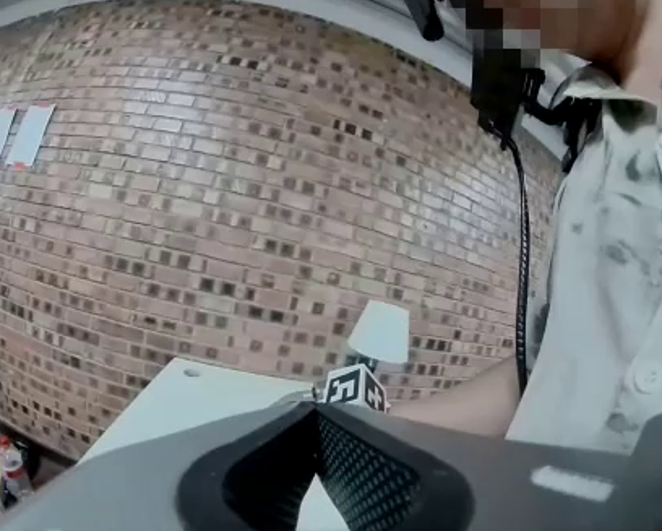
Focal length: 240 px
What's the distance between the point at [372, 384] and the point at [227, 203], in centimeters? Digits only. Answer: 74.4
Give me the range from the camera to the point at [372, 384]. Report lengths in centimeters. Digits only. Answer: 29.4
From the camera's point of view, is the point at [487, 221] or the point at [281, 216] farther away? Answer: point at [487, 221]
